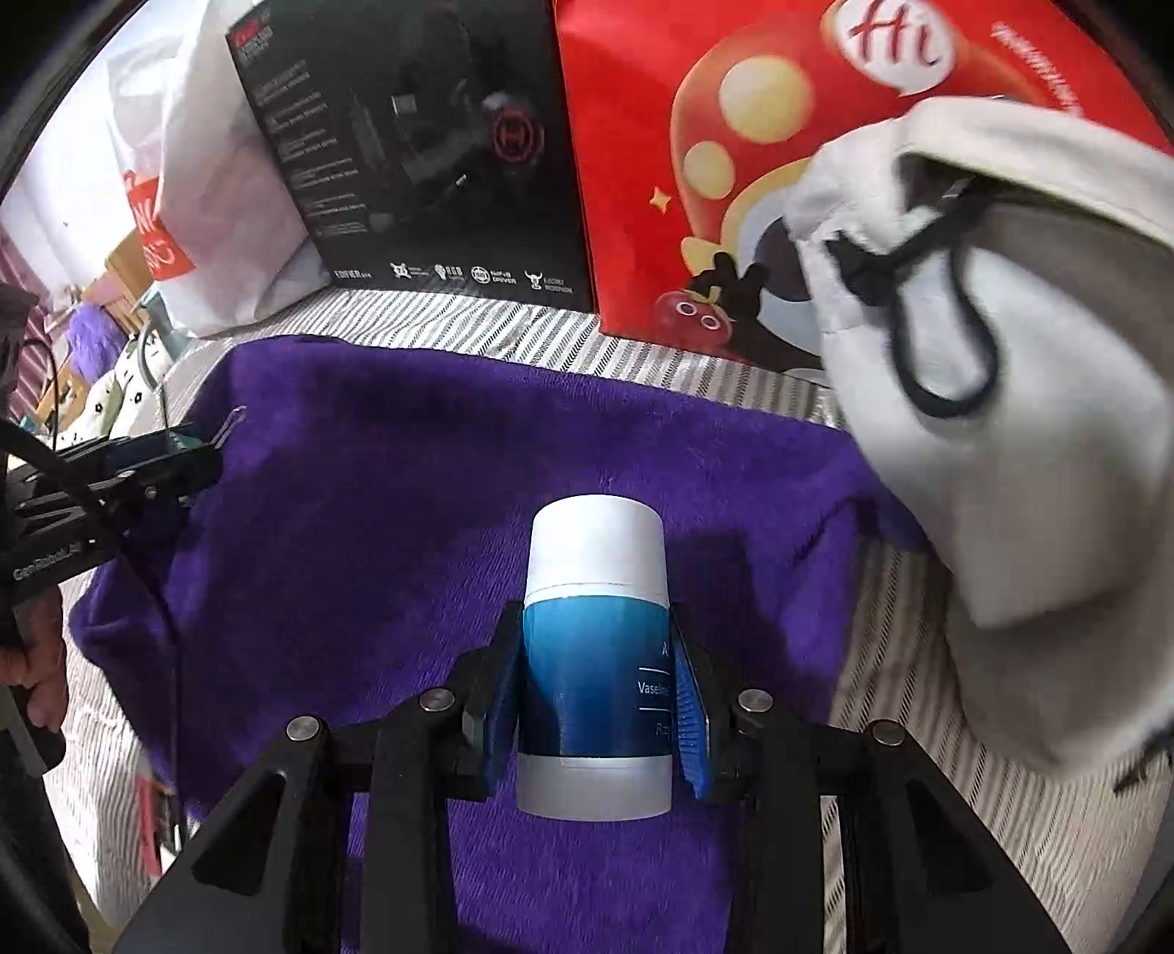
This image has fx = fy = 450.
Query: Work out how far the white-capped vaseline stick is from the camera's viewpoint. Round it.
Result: 9 centimeters
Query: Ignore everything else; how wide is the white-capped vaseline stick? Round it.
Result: 3 centimeters
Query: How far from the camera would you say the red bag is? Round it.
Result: 10 centimeters
